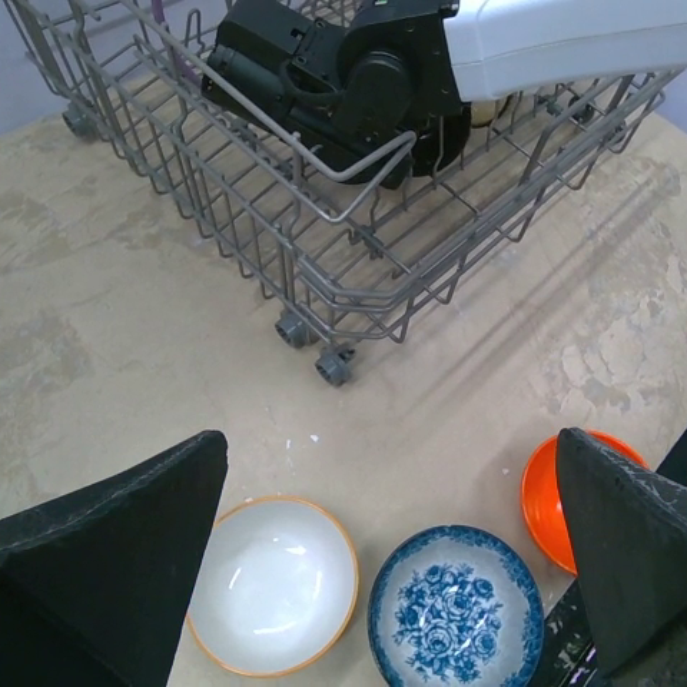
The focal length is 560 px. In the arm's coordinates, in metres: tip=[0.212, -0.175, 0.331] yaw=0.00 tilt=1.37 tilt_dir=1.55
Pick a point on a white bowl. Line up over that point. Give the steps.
White bowl: pixel (278, 580)
Spot straight below the gripper: (360, 584)
Offset right in the image ≈ -0.059 m
Offset up in the image ≈ 0.006 m
Image right, in the arm's axes = (cos(yaw), sin(yaw)) = (cos(0.00), sin(0.00)) = (1.000, 0.000)
Image up, in the arm's axes = (-sin(yaw), cos(yaw)) = (0.000, 1.000)
Move = offset right · image right + offset up · image up = -0.059 · (1.000, 0.000) + 0.006 · (0.000, 1.000) = (-0.059, 0.006) m
Goal = tip + move = (0.212, -0.175) + (-0.059, 0.006) = (0.153, -0.169) m
Distance to move = √((-0.059)² + 0.006²) = 0.059 m
Lined up to begin with (within 0.02 m)? 0.059 ≥ 0.02, so no
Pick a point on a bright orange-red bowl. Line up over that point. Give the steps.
Bright orange-red bowl: pixel (543, 508)
Spot straight below the gripper: (360, 584)
Offset right in the image ≈ 0.143 m
Offset up in the image ≈ 0.060 m
Image right, in the arm's axes = (cos(yaw), sin(yaw)) = (cos(0.00), sin(0.00)) = (1.000, 0.000)
Image up, in the arm's axes = (-sin(yaw), cos(yaw)) = (0.000, 1.000)
Move = offset right · image right + offset up · image up = 0.143 · (1.000, 0.000) + 0.060 · (0.000, 1.000) = (0.143, 0.060) m
Goal = tip + move = (0.212, -0.175) + (0.143, 0.060) = (0.355, -0.115) m
Distance to move = √(0.143² + 0.060²) = 0.155 m
Lined up to begin with (within 0.02 m)? 0.155 ≥ 0.02, so no
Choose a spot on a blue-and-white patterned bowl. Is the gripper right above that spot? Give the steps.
Blue-and-white patterned bowl: pixel (457, 614)
Spot straight below the gripper: (360, 584)
Offset right in the image ≈ 0.074 m
Offset up in the image ≈ -0.015 m
Image right, in the arm's axes = (cos(yaw), sin(yaw)) = (cos(0.00), sin(0.00)) = (1.000, 0.000)
Image up, in the arm's axes = (-sin(yaw), cos(yaw)) = (0.000, 1.000)
Move = offset right · image right + offset up · image up = 0.074 · (1.000, 0.000) + (-0.015) · (0.000, 1.000) = (0.074, -0.015) m
Goal = tip + move = (0.212, -0.175) + (0.074, -0.015) = (0.286, -0.190) m
Distance to move = √(0.074² + (-0.015)²) = 0.076 m
Lined up (within 0.02 m)? 0.076 ≥ 0.02, so no
